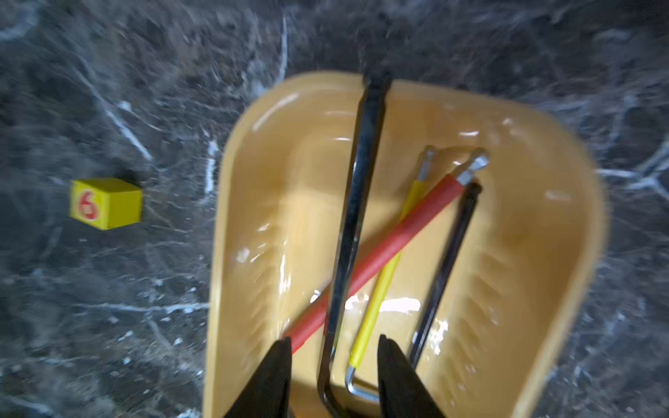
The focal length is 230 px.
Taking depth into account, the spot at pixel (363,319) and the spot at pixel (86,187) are 253 millimetres apart.
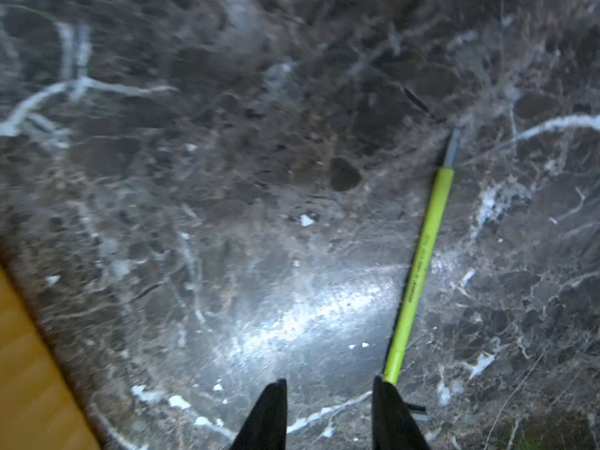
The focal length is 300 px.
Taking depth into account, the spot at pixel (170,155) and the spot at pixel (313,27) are 95 millimetres apart.
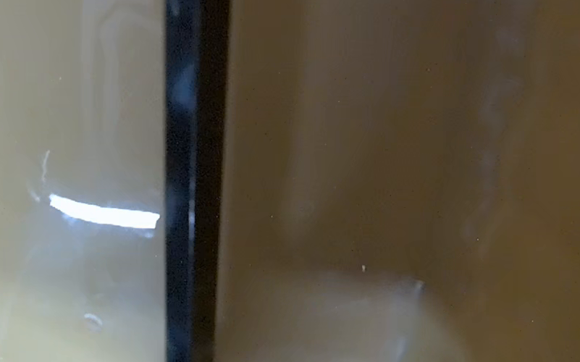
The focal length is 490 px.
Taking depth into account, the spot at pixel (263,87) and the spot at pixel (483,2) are 31 millimetres apart.
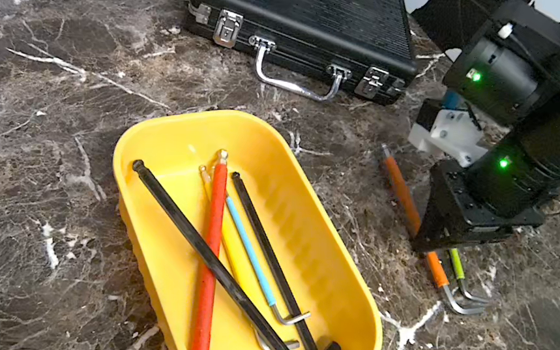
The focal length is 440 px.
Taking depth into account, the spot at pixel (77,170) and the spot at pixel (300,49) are 298 millimetres apart.
